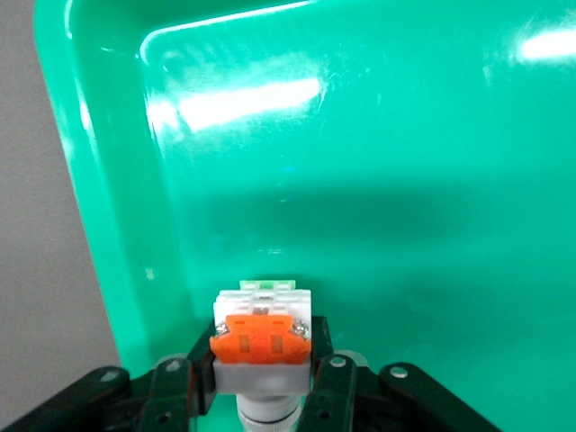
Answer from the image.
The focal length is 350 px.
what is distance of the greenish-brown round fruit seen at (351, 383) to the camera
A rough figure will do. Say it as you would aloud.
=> Not in the image.
Please report the distance between the lens and the green tray seen at (108, 180). A rough figure will do. Say it as you would aloud.
=> Five inches.
camera to the point at (472, 67) distance pls
A rough figure will do. Say it as you would aloud.
=> Six inches.
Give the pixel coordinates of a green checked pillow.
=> No green checked pillow in this image.
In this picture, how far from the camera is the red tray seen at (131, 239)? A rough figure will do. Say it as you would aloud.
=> No red tray visible.
